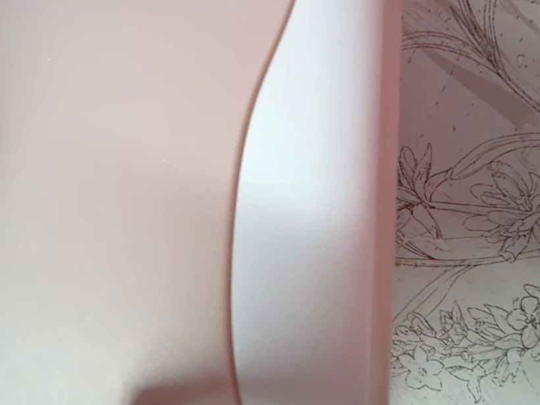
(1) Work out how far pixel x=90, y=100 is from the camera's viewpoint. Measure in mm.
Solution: About 109 mm.
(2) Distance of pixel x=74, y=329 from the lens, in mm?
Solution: About 107 mm.
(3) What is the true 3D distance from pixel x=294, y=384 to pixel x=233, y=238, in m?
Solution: About 0.031 m.
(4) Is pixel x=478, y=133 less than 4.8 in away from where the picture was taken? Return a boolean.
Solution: False
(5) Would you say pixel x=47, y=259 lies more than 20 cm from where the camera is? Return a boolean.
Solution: False
